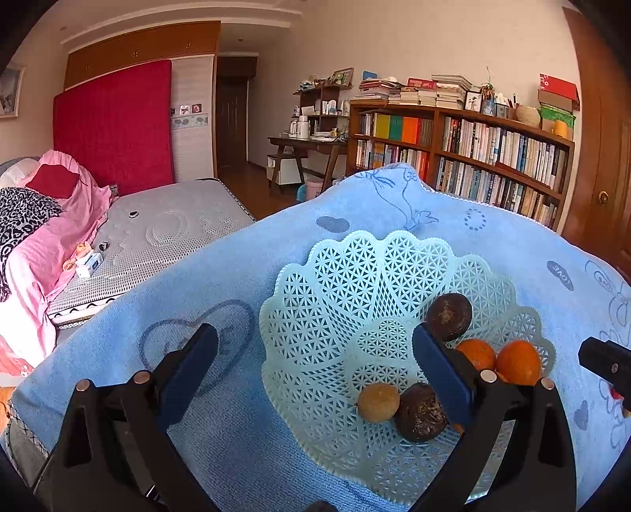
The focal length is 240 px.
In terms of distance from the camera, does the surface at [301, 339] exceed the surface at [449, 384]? yes
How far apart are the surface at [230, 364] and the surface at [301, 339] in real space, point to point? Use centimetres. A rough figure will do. approx. 5 centimetres
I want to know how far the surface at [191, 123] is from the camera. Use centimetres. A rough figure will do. approx. 269 centimetres
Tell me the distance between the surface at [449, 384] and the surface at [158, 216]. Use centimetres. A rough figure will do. approx. 161 centimetres
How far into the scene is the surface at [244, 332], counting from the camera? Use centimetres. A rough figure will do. approx. 15 centimetres
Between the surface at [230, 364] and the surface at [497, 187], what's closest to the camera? the surface at [230, 364]
